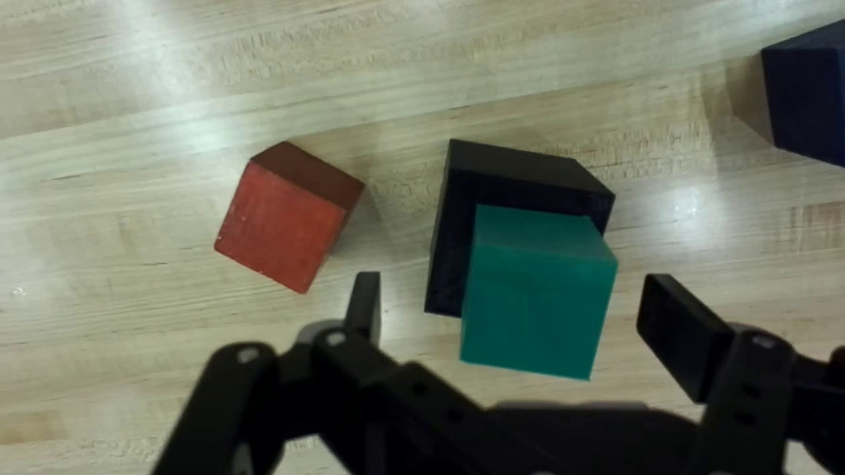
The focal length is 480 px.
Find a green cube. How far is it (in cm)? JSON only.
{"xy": [544, 264], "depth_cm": 15.0}
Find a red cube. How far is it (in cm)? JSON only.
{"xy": [294, 200], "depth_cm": 22.1}
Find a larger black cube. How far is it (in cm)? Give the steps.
Location: (805, 60)
Edge pixels: (803, 34), (803, 154)
Apparent size = 154 - 34 = 120 px
True size ~ 5.2 cm
Depth = focal length * true size / apparent size = 480 * 5.2 / 120 = 20.8 cm
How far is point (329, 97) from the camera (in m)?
0.252
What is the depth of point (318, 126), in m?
0.258
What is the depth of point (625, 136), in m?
0.245
